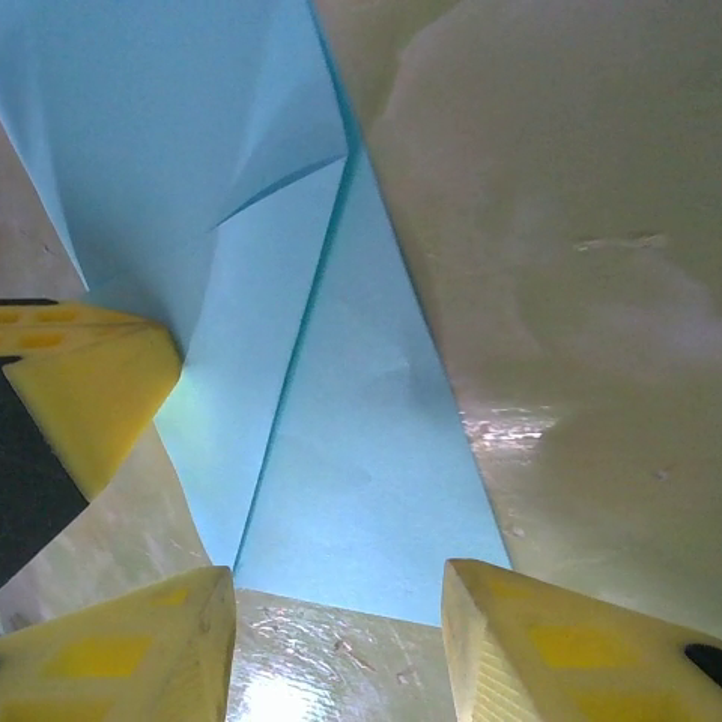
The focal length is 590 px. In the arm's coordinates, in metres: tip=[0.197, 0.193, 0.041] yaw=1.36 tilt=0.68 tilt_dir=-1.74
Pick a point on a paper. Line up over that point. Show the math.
Paper: pixel (178, 131)
Spot straight below the gripper: (435, 493)
Gap right in the picture ≈ -0.061 m
Gap up in the picture ≈ 0.065 m
Picture right, in the arm's axes = (cos(yaw), sin(yaw)) = (cos(1.36), sin(1.36)) = (0.209, 0.978)
Picture up, in the arm's axes = (-sin(yaw), cos(yaw)) = (-0.978, 0.209)
Move = gap right · picture right + gap up · picture up = -0.061 · (0.209, 0.978) + 0.065 · (-0.978, 0.209) = (-0.076, -0.046) m
New position = tip + move = (0.197, 0.193) + (-0.076, -0.046) = (0.121, 0.147) m
Distance to move = √((-0.076)² + (-0.046)²) = 0.089 m
Lined up already (within 0.02 m)? 0.089 ≥ 0.02, so no
